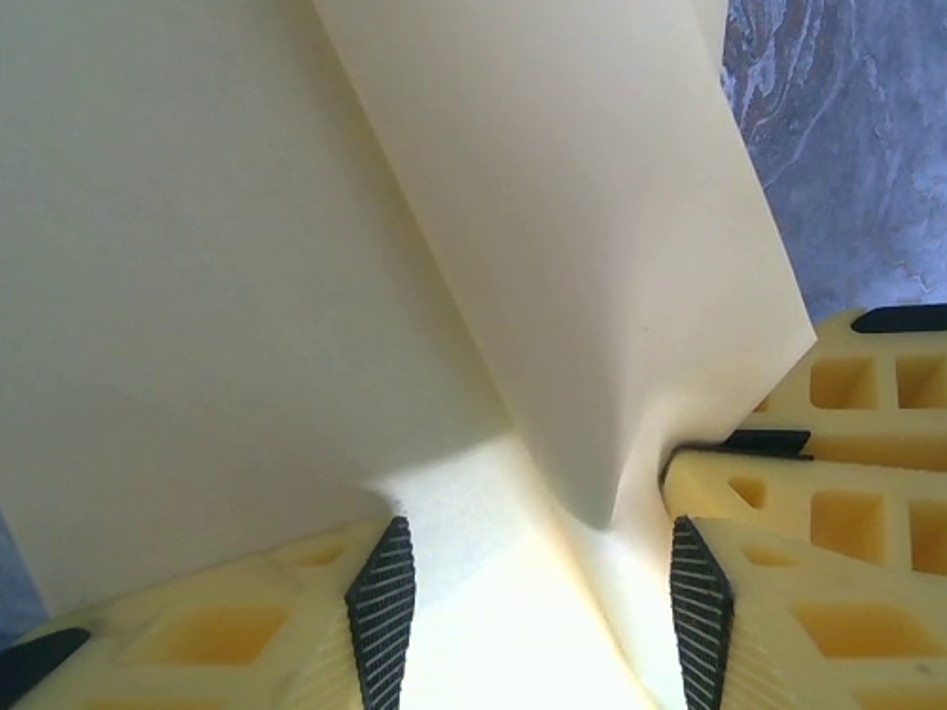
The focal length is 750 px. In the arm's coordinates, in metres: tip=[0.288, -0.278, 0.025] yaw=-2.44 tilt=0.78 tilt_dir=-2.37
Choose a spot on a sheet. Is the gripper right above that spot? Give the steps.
Sheet: pixel (197, 201)
Spot straight below the gripper: (471, 507)
Offset right in the picture: about -0.029 m
Offset up in the picture: about 0.049 m
Picture right, in the arm's axes = (cos(yaw), sin(yaw)) = (cos(-2.44), sin(-2.44)) = (-0.764, -0.645)
Picture up, in the arm's axes = (-sin(yaw), cos(yaw)) = (0.645, -0.764)
Move = offset right * picture right + offset up * picture up = -0.029 * (-0.764, -0.645) + 0.049 * (0.645, -0.764) = (0.054, -0.019) m
Goal = tip + move = (0.288, -0.278) + (0.054, -0.019) = (0.342, -0.297) m
Distance to move = sqrt(0.054^2 + (-0.019)^2) = 0.057 m
Lined up (within 0.02 m)? 0.057 >= 0.02, so no
